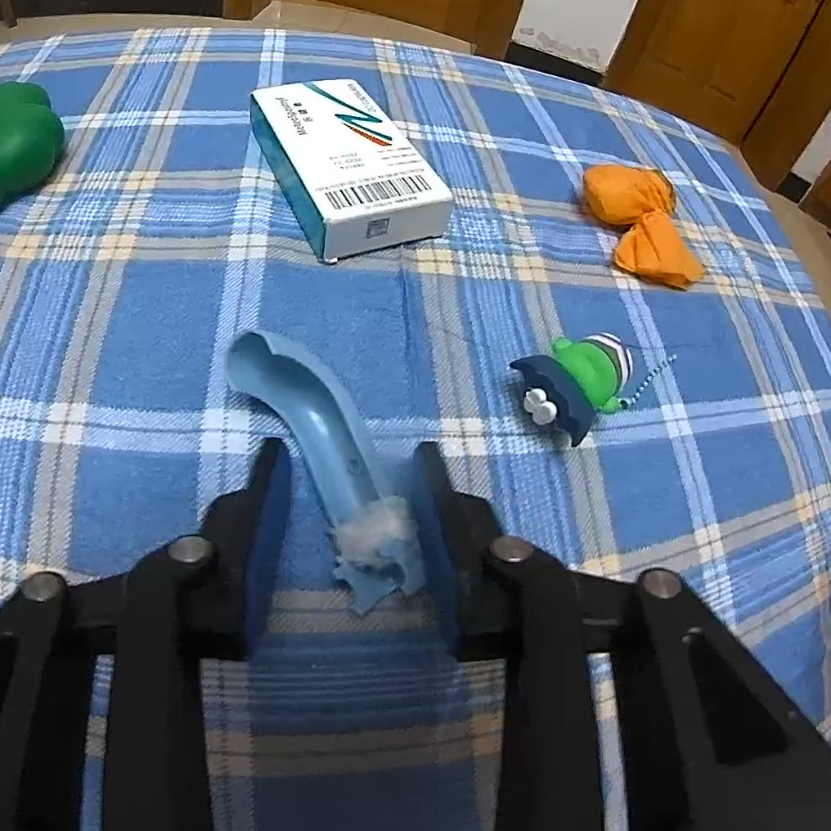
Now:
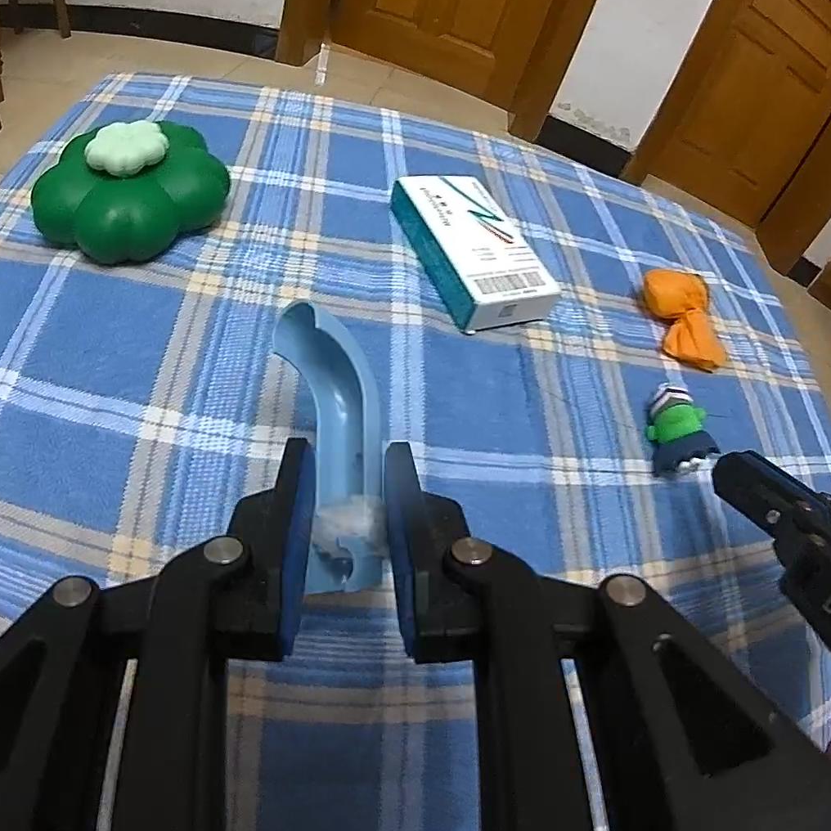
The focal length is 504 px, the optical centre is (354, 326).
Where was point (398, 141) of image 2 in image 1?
[279, 58]
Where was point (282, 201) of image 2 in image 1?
[127, 142]
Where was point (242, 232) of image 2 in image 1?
[75, 183]
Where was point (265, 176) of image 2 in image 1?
[115, 119]
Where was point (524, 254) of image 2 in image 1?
[405, 157]
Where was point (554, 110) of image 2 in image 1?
[516, 36]
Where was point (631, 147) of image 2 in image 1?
[602, 68]
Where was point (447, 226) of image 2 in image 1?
[303, 134]
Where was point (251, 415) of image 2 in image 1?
[50, 392]
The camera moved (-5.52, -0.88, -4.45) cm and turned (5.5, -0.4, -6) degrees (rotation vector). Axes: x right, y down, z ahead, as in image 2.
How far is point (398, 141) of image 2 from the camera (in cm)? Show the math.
In image 1: (279, 58)
Lens distortion: too large to triangulate
Depth ≈ 31.1 cm
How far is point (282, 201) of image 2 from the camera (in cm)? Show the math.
In image 1: (127, 142)
Lens distortion: too large to triangulate
Depth ≈ 24.9 cm
